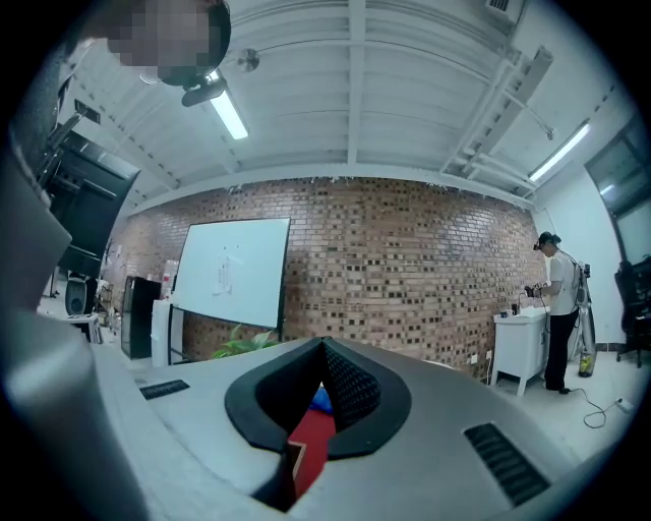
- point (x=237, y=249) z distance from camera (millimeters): 1546
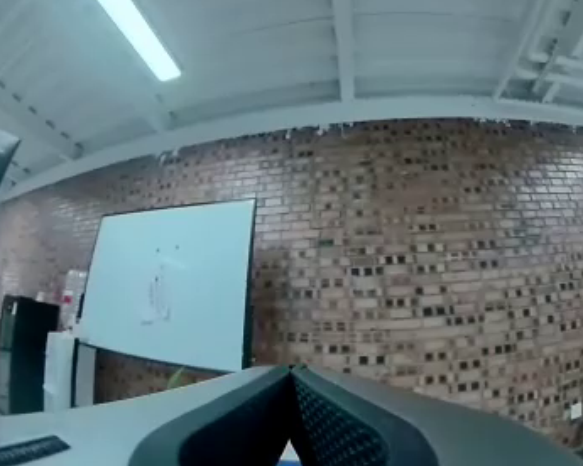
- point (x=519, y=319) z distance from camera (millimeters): 1441
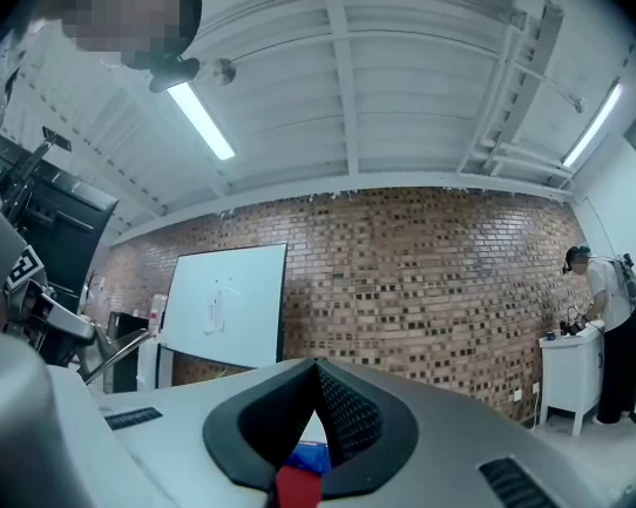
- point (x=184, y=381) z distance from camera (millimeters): 1616
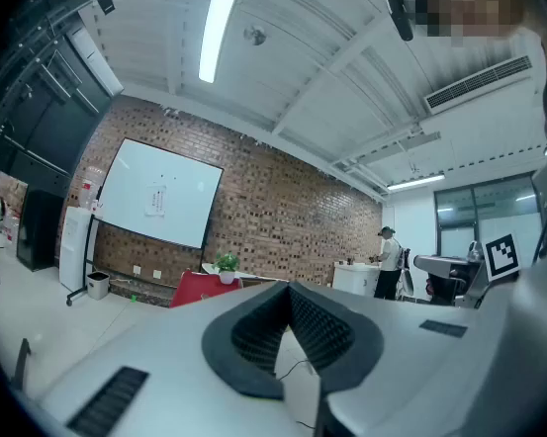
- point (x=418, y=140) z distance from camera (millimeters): 2061
